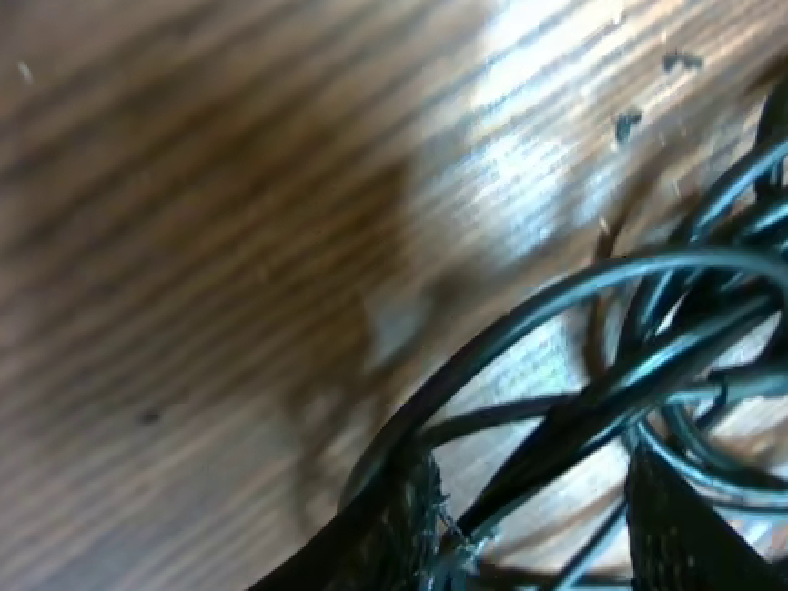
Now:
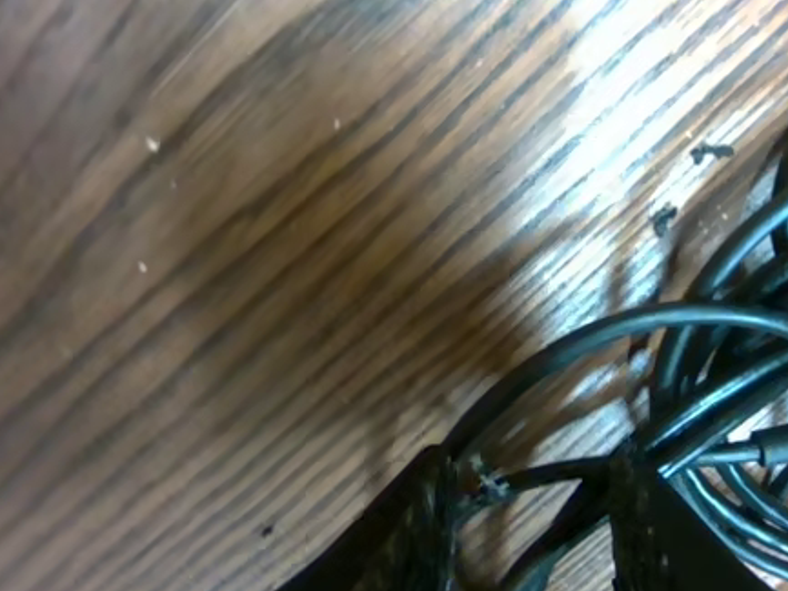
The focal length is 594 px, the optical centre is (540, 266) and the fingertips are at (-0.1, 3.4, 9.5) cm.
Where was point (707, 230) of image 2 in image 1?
[665, 143]
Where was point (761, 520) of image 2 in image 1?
[687, 456]
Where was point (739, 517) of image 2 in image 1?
[674, 456]
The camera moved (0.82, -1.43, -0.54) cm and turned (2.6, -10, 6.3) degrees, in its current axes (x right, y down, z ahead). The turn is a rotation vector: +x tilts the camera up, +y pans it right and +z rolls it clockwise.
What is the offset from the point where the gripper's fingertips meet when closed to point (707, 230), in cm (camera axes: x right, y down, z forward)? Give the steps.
Match in image 1: (665, 143)
Lens distortion: small
With the camera's turn undone = (665, 143) rotated by (-2.6, 10, -6.3) degrees = (763, 146)
Shift in y = 146 - 230 = -84 px
Pixels from centre = 146 - 266 = -120 px
Depth = (focal length * move down - pixels from centre * move ahead) / shift = (594 * (-1.43) - (-120) * (-0.54)) / (-84) = (-849.42 - 64.8) / (-84) = -914.22 / (-84) = 10.9 cm
Right of the camera = (x - centre x) * depth / focal length = (707 - 540) * 10.9 / 594 = 3.1 cm
Down from the camera = (y - centre y) * depth / focal length = (230 - 266) * 10.9 / 594 = -0.7 cm
Offset = (right, down, depth) - fingertips = (3.1, -0.7, 10.9) - (-0.1, 3.4, 9.5) = (3.2, -4.1, 1.4) cm
Between the fingers? no
